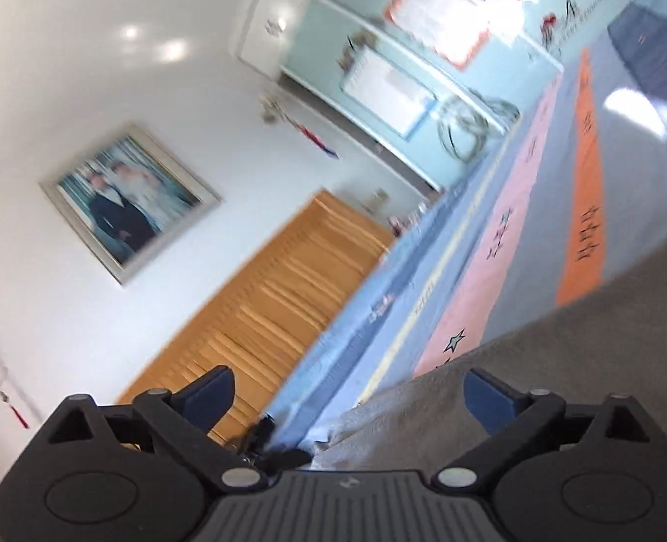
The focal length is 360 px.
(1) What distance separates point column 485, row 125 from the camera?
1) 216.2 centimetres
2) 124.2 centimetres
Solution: 1)
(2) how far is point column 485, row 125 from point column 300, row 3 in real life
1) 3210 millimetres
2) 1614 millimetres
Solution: 2)
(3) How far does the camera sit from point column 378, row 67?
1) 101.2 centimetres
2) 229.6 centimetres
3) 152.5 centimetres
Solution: 2)
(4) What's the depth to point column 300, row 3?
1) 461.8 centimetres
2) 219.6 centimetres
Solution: 2)
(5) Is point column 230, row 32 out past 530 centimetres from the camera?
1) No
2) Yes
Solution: 1)
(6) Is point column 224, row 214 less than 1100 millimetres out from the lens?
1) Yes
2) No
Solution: 2)
